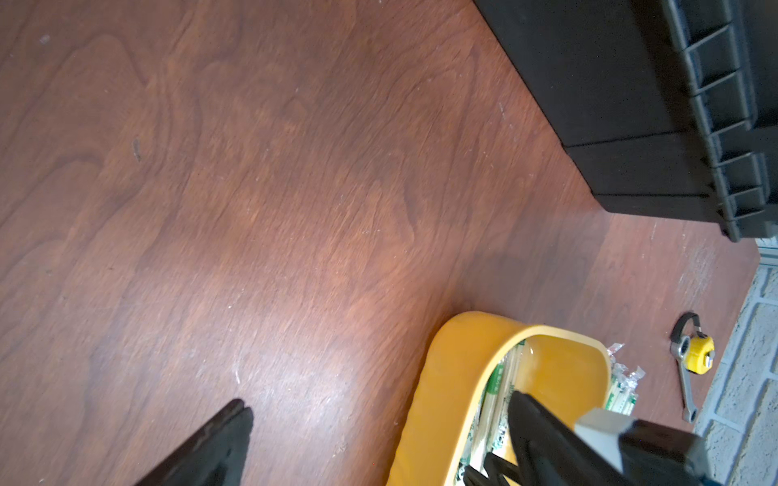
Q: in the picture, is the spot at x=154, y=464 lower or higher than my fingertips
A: lower
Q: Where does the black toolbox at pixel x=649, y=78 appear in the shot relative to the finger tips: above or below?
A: above
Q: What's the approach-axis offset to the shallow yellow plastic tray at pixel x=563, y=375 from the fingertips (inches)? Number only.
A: 4.7
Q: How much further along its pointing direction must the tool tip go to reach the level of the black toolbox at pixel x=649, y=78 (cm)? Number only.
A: 12.3
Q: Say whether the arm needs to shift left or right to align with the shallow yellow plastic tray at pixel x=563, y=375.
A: right
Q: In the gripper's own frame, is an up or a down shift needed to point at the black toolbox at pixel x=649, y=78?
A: up
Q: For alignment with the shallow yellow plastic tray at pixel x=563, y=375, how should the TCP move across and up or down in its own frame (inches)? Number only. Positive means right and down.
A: [6.9, 5.3]
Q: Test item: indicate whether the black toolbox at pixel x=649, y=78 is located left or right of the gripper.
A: right
